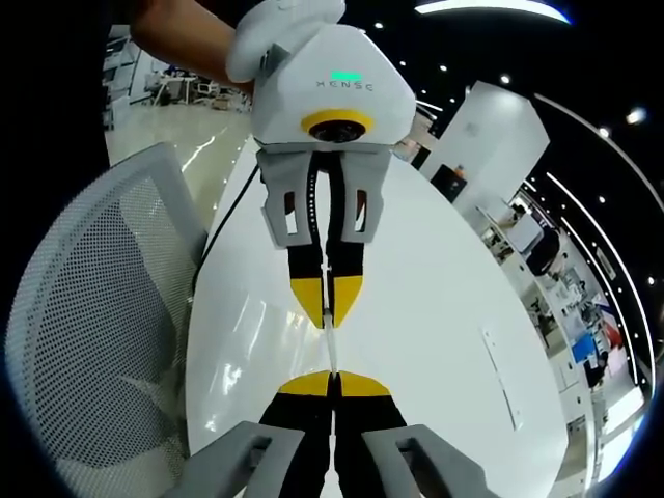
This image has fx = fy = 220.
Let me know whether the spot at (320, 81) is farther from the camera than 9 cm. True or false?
false
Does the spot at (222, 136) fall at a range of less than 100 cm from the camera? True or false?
false
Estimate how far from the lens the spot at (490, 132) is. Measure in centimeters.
174.1 cm
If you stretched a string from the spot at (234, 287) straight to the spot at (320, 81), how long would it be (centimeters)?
26.1 cm
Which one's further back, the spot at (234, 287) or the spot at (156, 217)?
the spot at (234, 287)
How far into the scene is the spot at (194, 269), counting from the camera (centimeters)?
26.4 cm
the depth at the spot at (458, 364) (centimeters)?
33.7 cm
